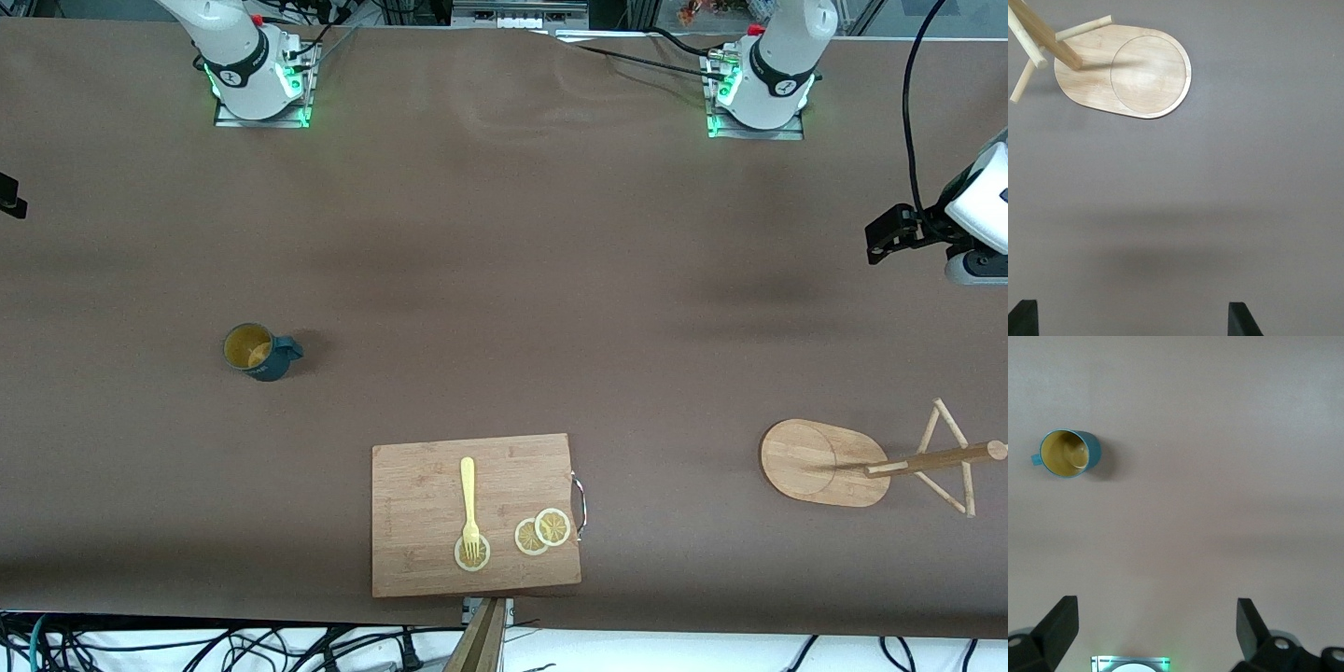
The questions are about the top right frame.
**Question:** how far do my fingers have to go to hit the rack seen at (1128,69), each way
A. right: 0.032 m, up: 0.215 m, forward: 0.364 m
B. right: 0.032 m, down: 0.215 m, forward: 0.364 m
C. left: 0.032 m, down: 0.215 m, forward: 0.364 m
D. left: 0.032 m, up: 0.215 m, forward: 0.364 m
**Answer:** D

